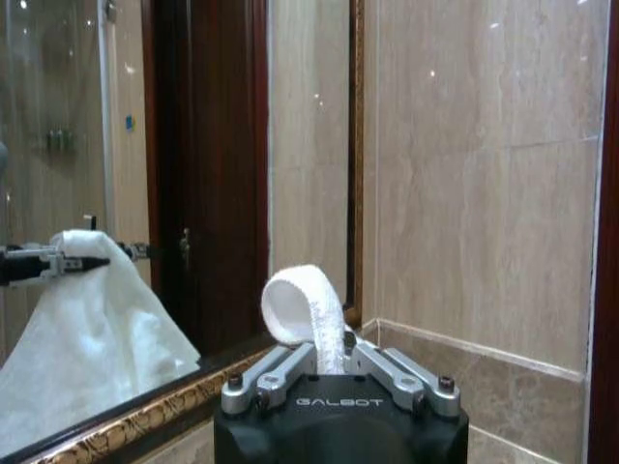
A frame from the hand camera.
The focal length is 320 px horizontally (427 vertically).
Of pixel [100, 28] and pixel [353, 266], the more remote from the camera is pixel [100, 28].
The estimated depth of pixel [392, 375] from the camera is 5.7 inches.
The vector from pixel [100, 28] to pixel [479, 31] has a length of 72.1 inches.
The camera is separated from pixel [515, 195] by 22.3 inches.
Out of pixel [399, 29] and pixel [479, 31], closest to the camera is pixel [479, 31].
